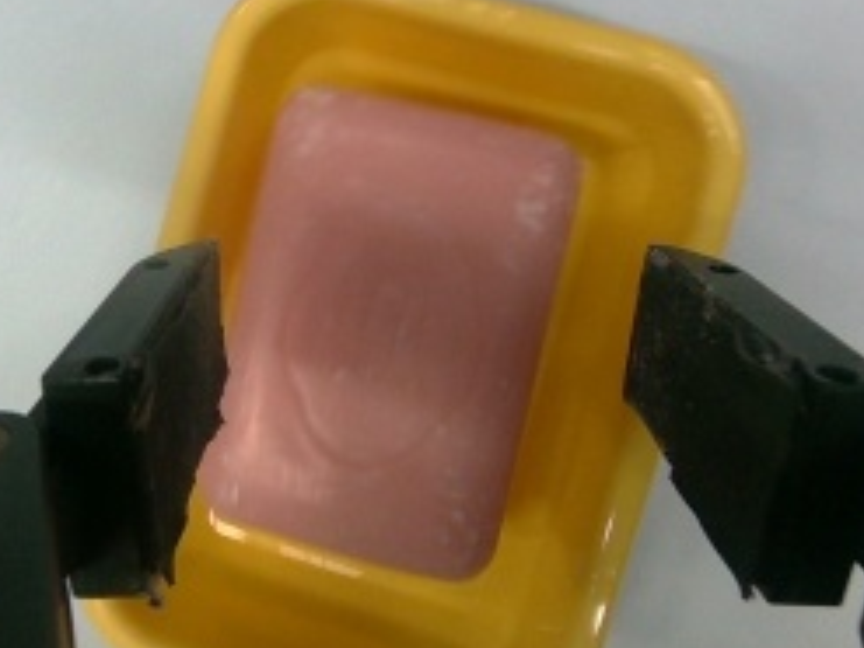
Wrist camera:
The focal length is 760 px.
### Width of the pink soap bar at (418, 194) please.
5.0 centimetres

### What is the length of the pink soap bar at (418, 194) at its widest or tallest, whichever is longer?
7.5 centimetres

